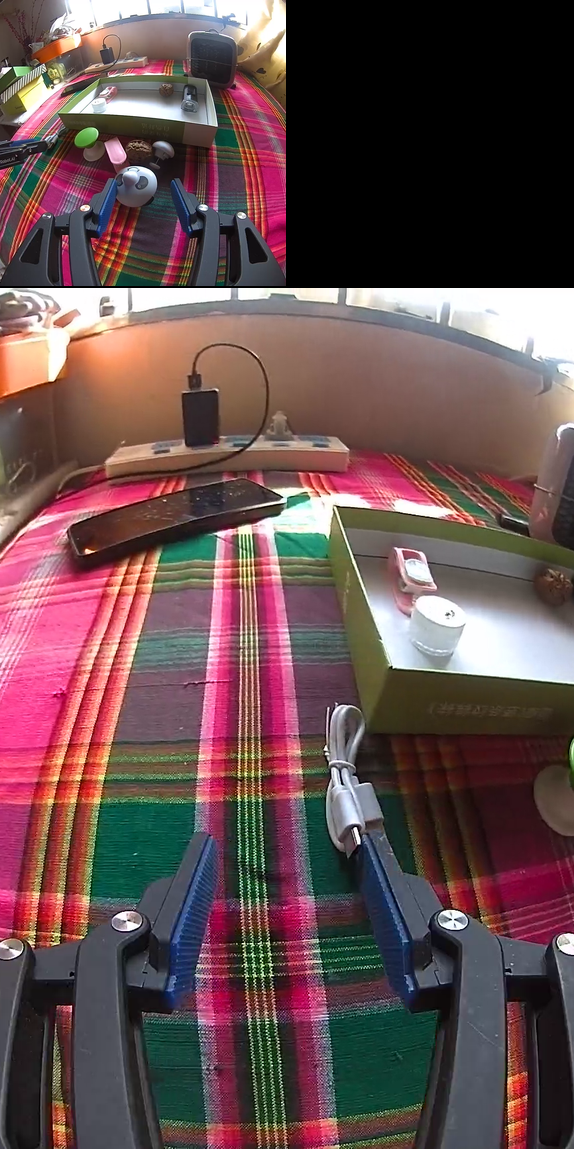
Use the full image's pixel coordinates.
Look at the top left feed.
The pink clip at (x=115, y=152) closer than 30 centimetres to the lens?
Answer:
yes
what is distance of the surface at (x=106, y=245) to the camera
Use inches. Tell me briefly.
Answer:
The surface at (x=106, y=245) lies at roughly 3.8 inches from the camera.
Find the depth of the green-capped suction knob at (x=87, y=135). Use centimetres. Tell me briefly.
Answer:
The green-capped suction knob at (x=87, y=135) appears at a camera distance of 15.6 centimetres.
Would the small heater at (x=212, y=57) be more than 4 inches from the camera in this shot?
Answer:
yes
